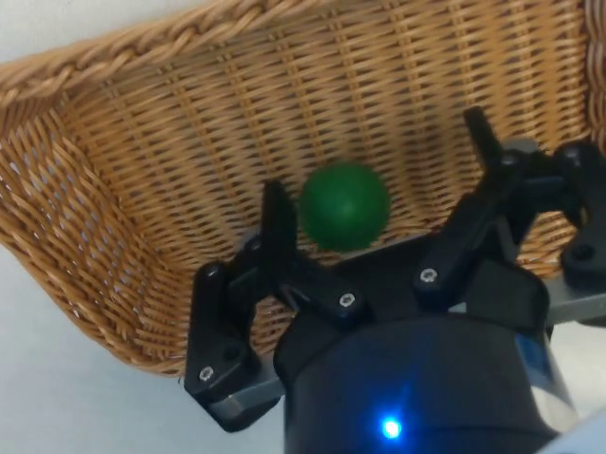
The camera is separated from the spot at pixel x=305, y=103 by 0.271 m.
The range from the camera to the spot at pixel x=145, y=426 is 0.471 m.
The spot at pixel x=466, y=160 is at a depth of 0.293 m.
